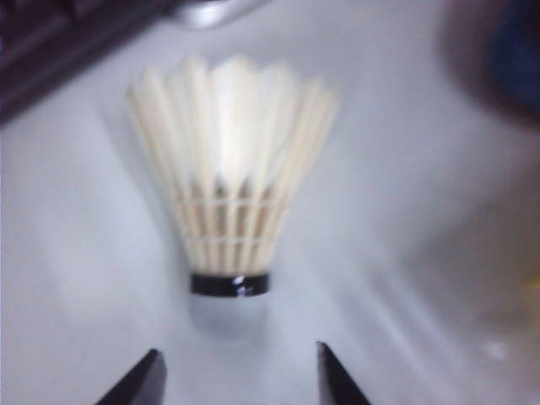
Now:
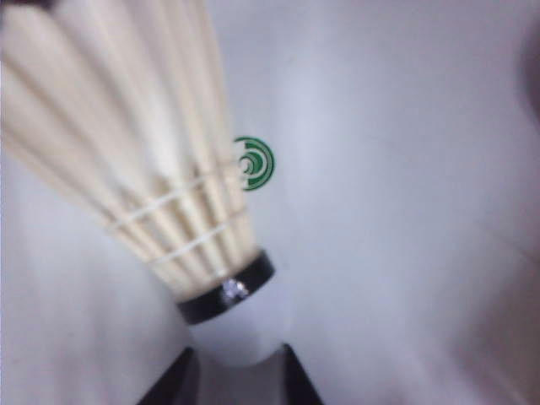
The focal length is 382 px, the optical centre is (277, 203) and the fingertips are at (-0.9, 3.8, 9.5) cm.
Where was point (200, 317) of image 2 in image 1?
[202, 292]
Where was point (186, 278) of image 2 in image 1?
[204, 260]
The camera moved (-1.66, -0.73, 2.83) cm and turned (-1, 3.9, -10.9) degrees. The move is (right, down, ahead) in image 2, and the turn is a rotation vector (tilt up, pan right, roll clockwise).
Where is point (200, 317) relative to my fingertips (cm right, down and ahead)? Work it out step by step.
Match in image 1: (202, 292)
Lens distortion: small
With the camera's turn undone = (202, 292) rotated by (1, -3.9, 10.9) degrees = (160, 268)
Disparity in y = 268 - 317 = -49 px
Pixels from centre = 268 - 203 = 65 px
Depth = (focal length * move down - pixels from centre * move ahead) / disparity = (382 * (-0.73) - 65 * 2.83) / (-49) = (-278.86 - 183.95) / (-49) = -462.81 / (-49) = 9.4 cm
Right of the camera = (x - centre x) * depth / focal length = (200 - 277) * 9.4 / 382 = -1.9 cm
Down from the camera = (y - centre y) * depth / focal length = (317 - 203) * 9.4 / 382 = 2.8 cm
Offset = (right, down, depth) - fingertips = (-1.9, 2.8, 9.4) - (-0.9, 3.8, 9.5) = (-1.0, -1.0, -0.1) cm
Would the fingertips close on that exact spot? yes
